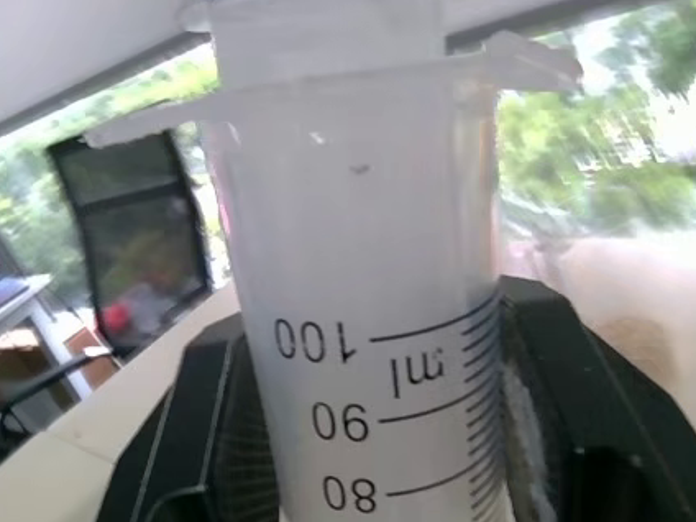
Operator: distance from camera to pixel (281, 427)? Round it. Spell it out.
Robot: three inches
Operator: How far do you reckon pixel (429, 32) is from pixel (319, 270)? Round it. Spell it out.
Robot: one inch
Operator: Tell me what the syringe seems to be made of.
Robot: It seems to be made of translucent plastic.
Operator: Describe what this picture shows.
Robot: A large translucent syringe with upside-down millilitre markings is held between black gripper jaws, with a black-framed chair, a pale tabletop and windows onto greenery behind it.
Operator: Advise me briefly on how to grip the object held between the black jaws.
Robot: Gently, without squeezing too hard.
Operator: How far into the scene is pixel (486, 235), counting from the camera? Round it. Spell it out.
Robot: three inches
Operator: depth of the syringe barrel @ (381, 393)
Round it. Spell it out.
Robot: three inches
